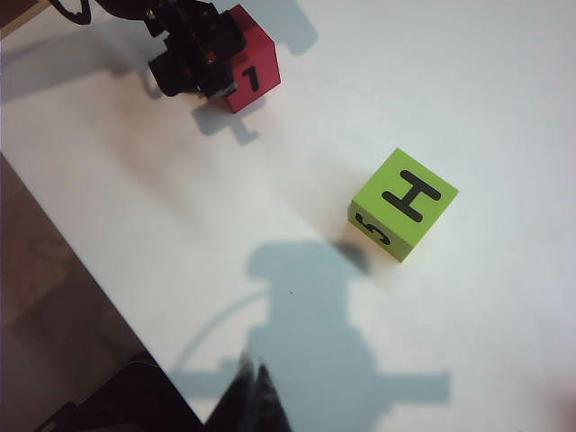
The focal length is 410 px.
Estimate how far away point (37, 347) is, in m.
1.05
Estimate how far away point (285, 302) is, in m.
0.31
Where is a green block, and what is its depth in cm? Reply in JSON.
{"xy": [405, 197], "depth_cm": 27.4}
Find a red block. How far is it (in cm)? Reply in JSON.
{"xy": [255, 65], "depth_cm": 32.3}
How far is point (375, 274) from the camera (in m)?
0.31
